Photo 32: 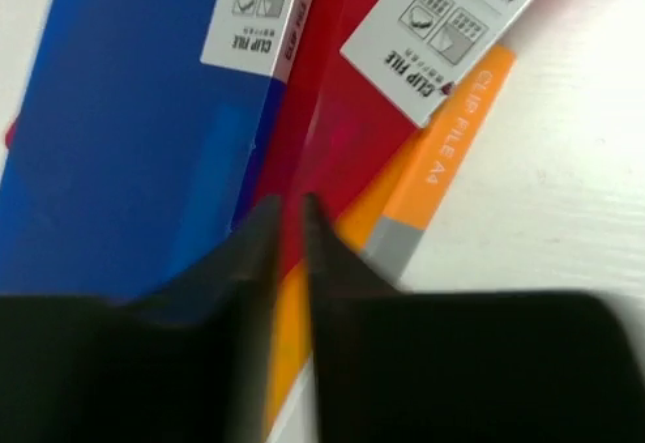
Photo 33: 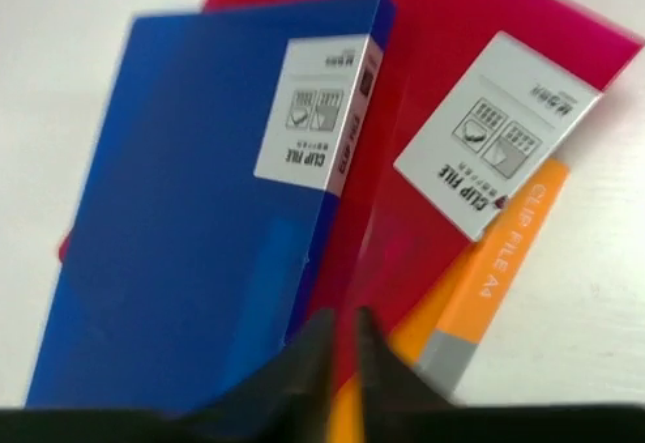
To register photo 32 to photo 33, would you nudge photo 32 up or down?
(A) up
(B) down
(B)
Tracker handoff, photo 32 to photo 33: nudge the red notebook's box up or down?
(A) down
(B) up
(A)
